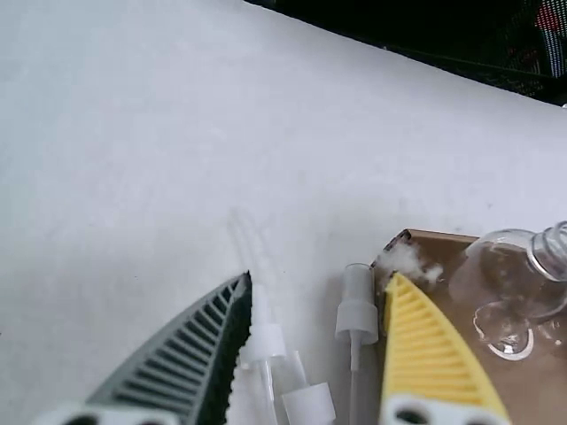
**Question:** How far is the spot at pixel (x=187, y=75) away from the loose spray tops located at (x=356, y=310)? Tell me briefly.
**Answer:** Close to 21.2 centimetres.

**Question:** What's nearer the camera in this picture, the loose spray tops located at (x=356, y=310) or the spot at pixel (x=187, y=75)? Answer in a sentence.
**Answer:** The loose spray tops located at (x=356, y=310) are closest.

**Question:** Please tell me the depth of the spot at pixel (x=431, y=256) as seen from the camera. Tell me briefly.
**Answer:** Estimated at 19.2 centimetres.

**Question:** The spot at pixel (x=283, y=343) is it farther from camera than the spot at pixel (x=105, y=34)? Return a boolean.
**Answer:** False

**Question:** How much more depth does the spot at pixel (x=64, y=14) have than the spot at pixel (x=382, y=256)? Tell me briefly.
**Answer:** by 9.7 centimetres

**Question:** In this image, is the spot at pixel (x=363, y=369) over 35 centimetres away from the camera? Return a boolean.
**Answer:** False

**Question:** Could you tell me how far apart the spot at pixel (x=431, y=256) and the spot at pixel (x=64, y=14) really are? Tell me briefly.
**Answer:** Roughly 31.8 centimetres in a straight line.

